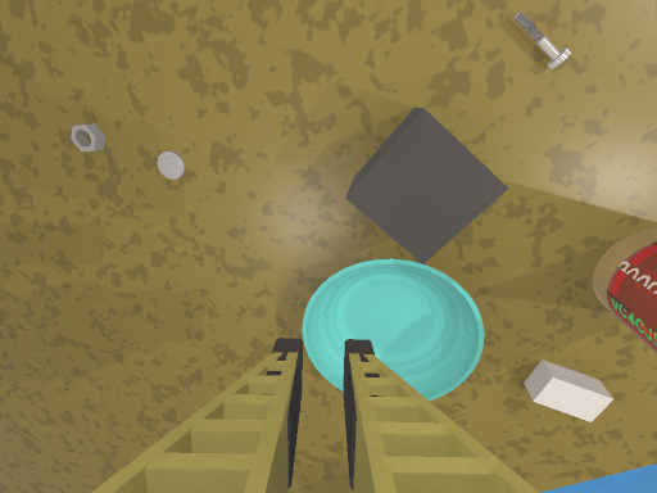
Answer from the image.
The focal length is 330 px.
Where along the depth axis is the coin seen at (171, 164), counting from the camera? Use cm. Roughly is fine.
22
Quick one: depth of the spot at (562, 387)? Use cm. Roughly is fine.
22
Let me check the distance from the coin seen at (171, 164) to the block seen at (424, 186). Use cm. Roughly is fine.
16
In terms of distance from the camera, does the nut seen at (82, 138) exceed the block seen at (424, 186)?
Yep.
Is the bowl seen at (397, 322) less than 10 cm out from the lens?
Nope.
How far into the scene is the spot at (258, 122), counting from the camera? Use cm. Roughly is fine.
20
